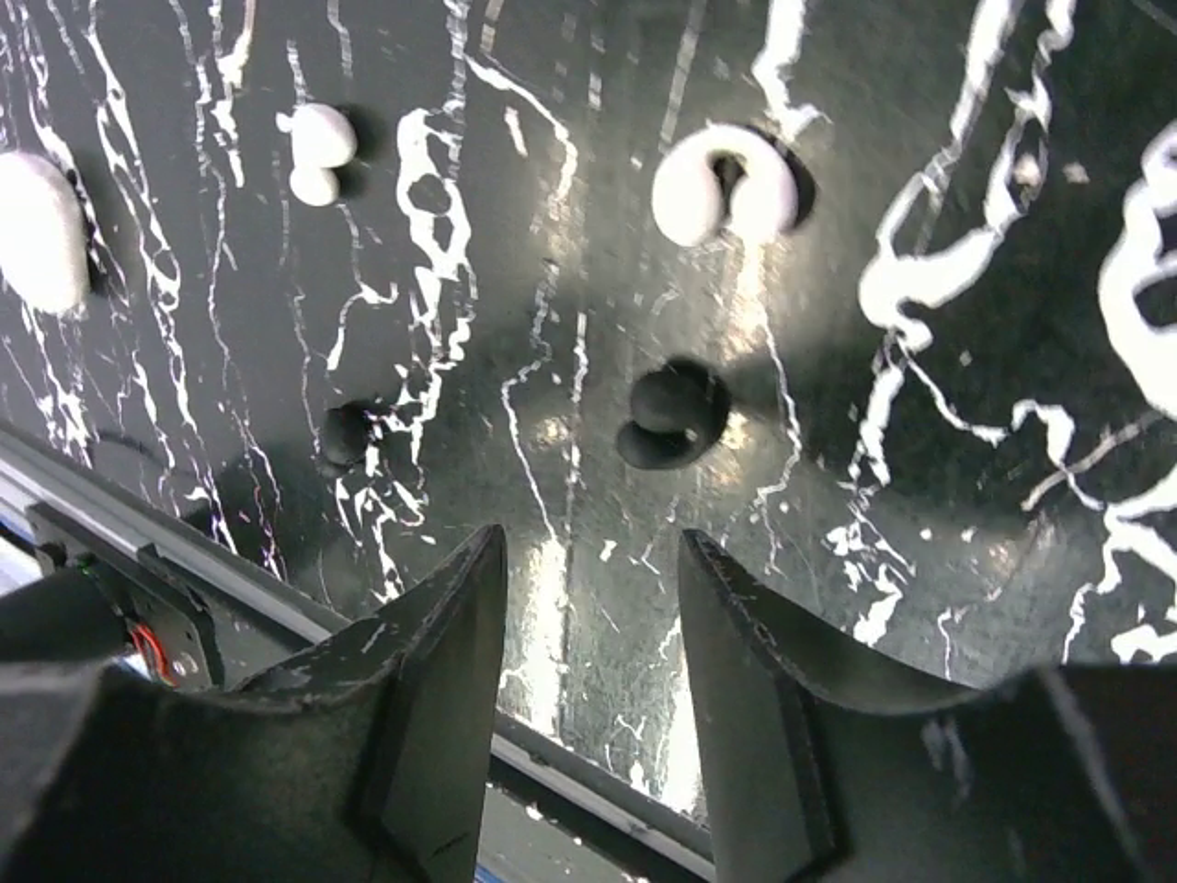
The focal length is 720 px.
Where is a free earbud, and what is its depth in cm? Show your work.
Pixel: (688, 203)
Endpoints: (653, 186), (794, 182)
Span in pixels = √((794 - 653)² + (186 - 182)²) = 141 px
Real span ≈ 2.8 cm
Depth = focal length × real span / span in pixels = 720 × 2.8 / 141 = 14.3 cm
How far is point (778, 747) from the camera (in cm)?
6.8
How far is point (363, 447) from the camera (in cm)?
25.0
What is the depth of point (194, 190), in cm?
25.8
